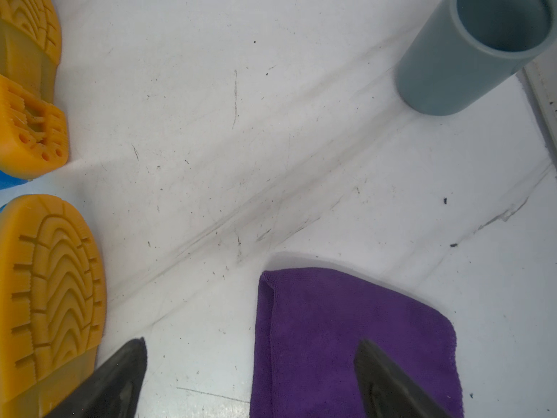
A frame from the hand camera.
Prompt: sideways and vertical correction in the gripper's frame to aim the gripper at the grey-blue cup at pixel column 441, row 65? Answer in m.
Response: right: 0.147 meters, then up: 0.102 meters

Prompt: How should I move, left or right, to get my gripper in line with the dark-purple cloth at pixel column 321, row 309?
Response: right

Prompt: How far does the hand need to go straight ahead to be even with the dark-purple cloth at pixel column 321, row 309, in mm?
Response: roughly 84 millimeters

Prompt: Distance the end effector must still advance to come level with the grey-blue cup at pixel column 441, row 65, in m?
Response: roughly 0.158 meters

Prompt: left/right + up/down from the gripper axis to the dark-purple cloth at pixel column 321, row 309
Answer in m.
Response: right: 0.056 meters, then down: 0.067 meters

